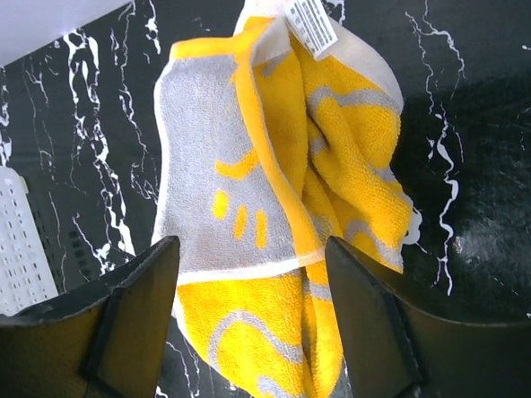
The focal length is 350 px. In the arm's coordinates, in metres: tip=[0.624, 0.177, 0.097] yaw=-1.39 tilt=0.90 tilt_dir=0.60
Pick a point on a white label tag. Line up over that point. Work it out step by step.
White label tag: at (307, 18)
Going straight down, the gripper lands at: (278, 234)
Error right in the image ≈ 0.013 m
Error up in the image ≈ 0.104 m
Image right, in the arm's axes = (cos(yaw), sin(yaw)) = (cos(-1.39), sin(-1.39)) = (0.180, -0.984)
Image up, in the arm's axes = (-sin(yaw), cos(yaw)) = (0.984, 0.180)
Move = error right · image right + error up · image up = 0.013 · (0.180, -0.984) + 0.104 · (0.984, 0.180) = (0.105, 0.006) m
Goal = tip + move = (0.624, 0.177) + (0.105, 0.006) = (0.729, 0.183) m
Distance to move = √(0.105² + 0.006²) = 0.105 m
Lined up before moving (within 0.02 m)? 0.105 ≥ 0.02, so no
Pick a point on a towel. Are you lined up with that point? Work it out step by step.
Towel: at (279, 137)
Going straight down, the gripper lands at: (278, 234)
Error right in the image ≈ 0.000 m
Error up in the image ≈ 0.048 m
Image right, in the arm's axes = (cos(yaw), sin(yaw)) = (cos(-1.39), sin(-1.39)) = (0.180, -0.984)
Image up, in the arm's axes = (-sin(yaw), cos(yaw)) = (0.984, 0.180)
Move = error right · image right + error up · image up = 0.000 · (0.180, -0.984) + 0.048 · (0.984, 0.180) = (0.047, 0.009) m
Goal = tip + move = (0.624, 0.177) + (0.047, 0.009) = (0.671, 0.186) m
Distance to move = √(0.047² + 0.009²) = 0.048 m
Lined up (within 0.02 m)? 0.048 ≥ 0.02, so no
